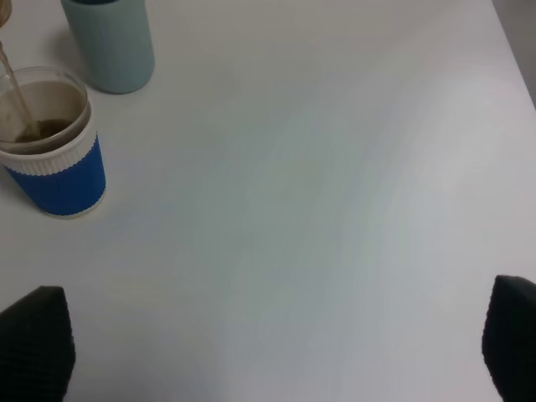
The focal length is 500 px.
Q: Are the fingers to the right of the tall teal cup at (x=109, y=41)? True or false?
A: true
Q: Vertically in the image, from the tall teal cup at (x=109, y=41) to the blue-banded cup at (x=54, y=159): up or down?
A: down
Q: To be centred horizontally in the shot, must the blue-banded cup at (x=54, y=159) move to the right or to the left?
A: right
